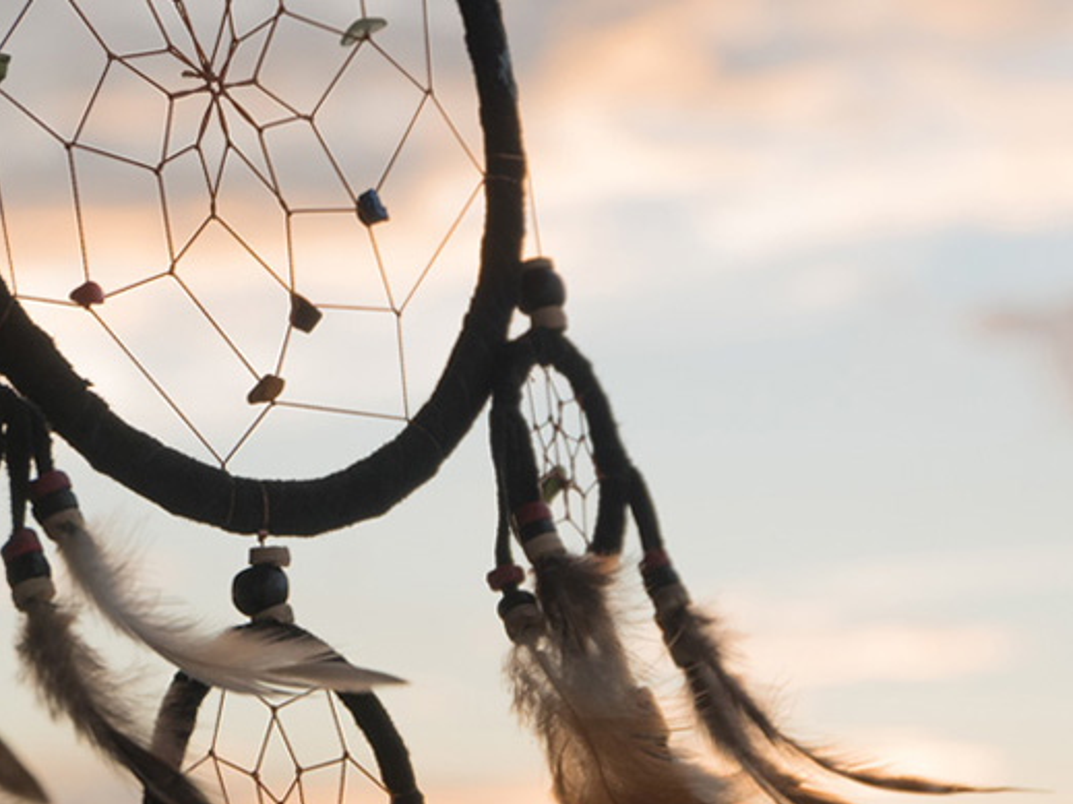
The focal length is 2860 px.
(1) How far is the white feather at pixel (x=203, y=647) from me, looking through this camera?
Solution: 45 cm
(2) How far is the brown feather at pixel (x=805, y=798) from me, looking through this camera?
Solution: 52 cm
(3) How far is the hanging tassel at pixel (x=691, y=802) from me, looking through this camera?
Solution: 47 cm
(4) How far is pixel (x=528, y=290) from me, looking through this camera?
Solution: 52 cm
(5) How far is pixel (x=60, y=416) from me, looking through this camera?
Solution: 46 cm
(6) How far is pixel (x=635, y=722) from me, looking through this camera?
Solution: 48 cm
